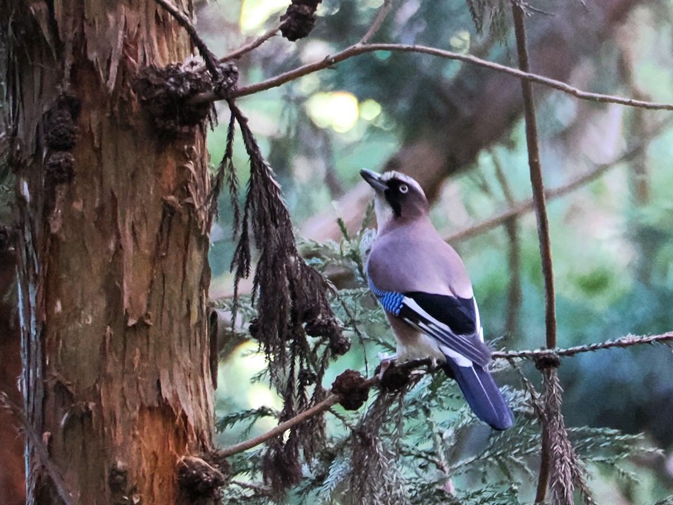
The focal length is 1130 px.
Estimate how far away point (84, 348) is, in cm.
101.7
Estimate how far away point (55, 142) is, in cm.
102.6
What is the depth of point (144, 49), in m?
1.048
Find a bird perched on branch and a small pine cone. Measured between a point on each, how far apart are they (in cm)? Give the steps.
Bird perched on branch: pixel (428, 295), depth ≈ 120.5 cm
Small pine cone: pixel (351, 389), depth ≈ 101.3 cm
Offset in the image plane ≈ 11.5 cm
Depth offset = 120.5 - 101.3 = 19.2 cm
Distance = √(offset in the image plane² + depth offset²) = √(11.5² + 19.2²) = 22.4 cm
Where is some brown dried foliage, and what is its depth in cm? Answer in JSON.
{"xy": [281, 308], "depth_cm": 105.7}
